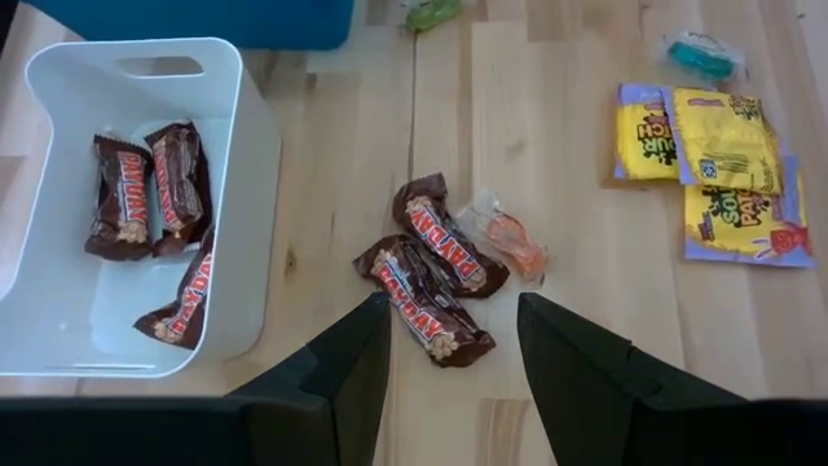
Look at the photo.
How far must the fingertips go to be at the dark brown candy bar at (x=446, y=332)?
about 14.8 cm
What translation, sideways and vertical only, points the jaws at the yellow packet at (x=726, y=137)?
right 19.5 cm, then up 2.3 cm
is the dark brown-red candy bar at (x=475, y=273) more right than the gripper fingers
yes
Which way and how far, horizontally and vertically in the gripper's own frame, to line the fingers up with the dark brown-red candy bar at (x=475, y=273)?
right 2.6 cm, then down 5.6 cm
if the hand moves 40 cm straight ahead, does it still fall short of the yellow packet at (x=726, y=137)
no
